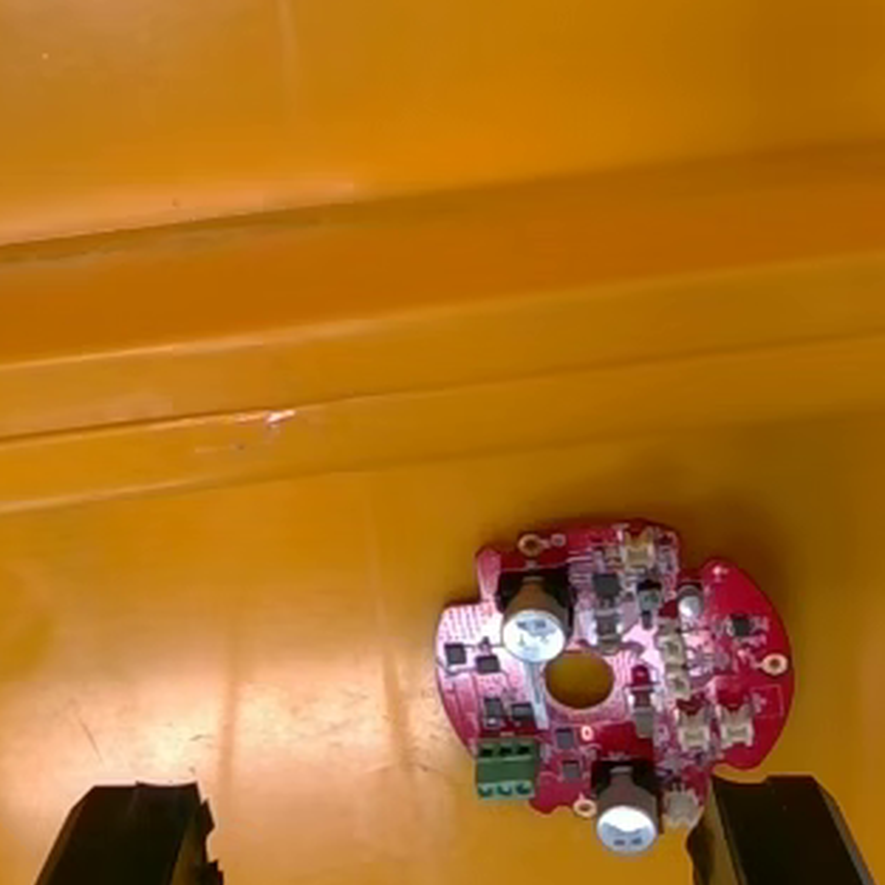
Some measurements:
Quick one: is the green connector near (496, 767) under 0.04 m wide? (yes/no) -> yes
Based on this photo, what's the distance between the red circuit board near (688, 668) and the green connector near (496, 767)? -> ~0.06 m
